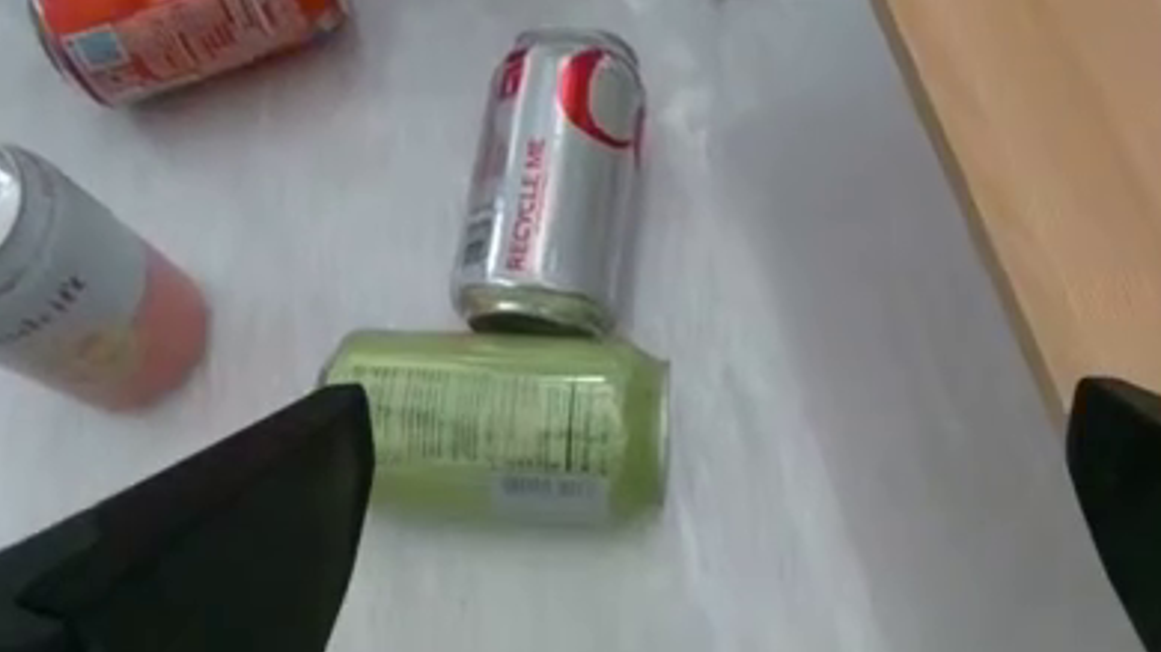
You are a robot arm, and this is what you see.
What's the silver can at [558, 153]'s width? In cm, please. Just the number.

6.2

Let me know the depth of the red can at [168, 10]. In cm, please. Just the number.

39.7

Which sits in front relative to the camera, the silver can at [558, 153] or the canned beverage at [1, 263]?

canned beverage

